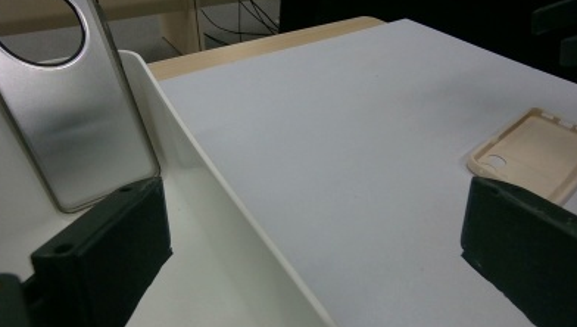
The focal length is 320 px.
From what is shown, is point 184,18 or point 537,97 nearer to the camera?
point 537,97

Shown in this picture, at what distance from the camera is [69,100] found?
22.5 cm

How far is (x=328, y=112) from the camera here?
37.6 centimetres

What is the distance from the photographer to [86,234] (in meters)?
0.064

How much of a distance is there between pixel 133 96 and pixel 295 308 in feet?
0.687

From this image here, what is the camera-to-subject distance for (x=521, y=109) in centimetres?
40.7

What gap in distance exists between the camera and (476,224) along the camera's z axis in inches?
3.42

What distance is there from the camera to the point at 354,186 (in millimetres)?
289

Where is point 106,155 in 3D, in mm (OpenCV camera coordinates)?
(-140, -6, 246)

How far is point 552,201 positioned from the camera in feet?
0.943

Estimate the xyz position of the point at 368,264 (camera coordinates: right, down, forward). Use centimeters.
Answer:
(5.8, 7.3, 23.0)

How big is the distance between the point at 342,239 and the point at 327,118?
16.4 cm

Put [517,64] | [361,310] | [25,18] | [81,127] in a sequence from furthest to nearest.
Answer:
[25,18] → [517,64] → [81,127] → [361,310]

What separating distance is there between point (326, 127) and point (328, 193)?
0.325 ft

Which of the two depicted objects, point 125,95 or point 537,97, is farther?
point 537,97

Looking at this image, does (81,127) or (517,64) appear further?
(517,64)

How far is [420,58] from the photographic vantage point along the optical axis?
50.7cm

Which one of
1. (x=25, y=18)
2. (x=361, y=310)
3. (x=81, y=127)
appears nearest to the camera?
(x=361, y=310)

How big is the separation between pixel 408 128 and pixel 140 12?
1.568 metres

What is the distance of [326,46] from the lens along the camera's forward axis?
519 millimetres

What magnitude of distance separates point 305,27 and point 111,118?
147.8 centimetres

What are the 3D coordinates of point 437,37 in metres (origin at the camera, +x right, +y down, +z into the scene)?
(0.272, -0.229, 0.579)

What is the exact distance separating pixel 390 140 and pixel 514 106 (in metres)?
0.202
